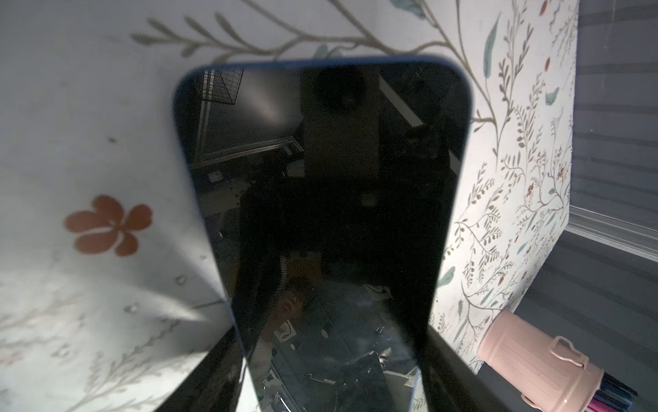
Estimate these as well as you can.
Measure how far the phone @ (305, 272) is from the gripper's fingertips. Report lengths in cm.
2.7 centimeters.
